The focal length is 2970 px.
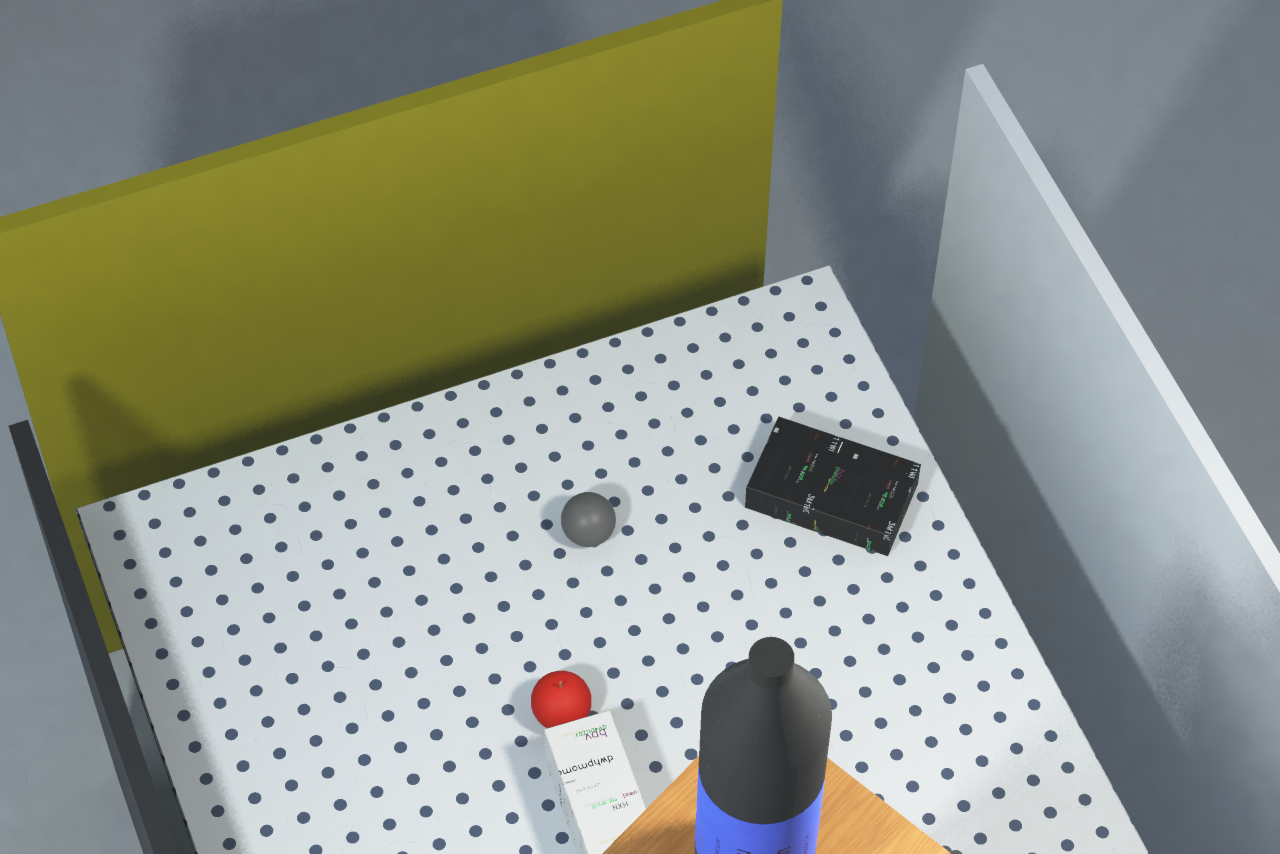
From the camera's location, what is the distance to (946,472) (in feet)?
11.734

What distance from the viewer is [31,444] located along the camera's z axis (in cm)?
293.4

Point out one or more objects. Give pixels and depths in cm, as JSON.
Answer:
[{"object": "ball", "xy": [588, 519], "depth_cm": 301.8}, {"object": "box", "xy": [832, 486], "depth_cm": 305.5}]

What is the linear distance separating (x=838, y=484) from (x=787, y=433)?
0.081 m

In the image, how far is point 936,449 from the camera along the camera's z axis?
3586 millimetres

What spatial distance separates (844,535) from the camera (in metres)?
3.056

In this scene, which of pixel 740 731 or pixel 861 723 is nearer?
pixel 740 731

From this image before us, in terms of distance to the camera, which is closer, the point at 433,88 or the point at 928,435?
the point at 433,88

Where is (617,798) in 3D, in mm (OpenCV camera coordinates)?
(-21, 354, 2825)

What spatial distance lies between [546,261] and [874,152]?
2.926ft

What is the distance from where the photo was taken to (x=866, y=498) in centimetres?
304.7

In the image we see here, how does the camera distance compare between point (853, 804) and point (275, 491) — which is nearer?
point (853, 804)

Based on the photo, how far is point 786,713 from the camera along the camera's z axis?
1.947 m

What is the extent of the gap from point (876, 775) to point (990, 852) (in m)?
0.135

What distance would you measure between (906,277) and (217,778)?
145.3cm

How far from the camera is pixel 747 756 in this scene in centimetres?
196.3

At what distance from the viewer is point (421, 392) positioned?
349.1 centimetres

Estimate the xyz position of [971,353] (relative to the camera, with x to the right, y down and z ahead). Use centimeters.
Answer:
(37.4, -8.3, 335.2)
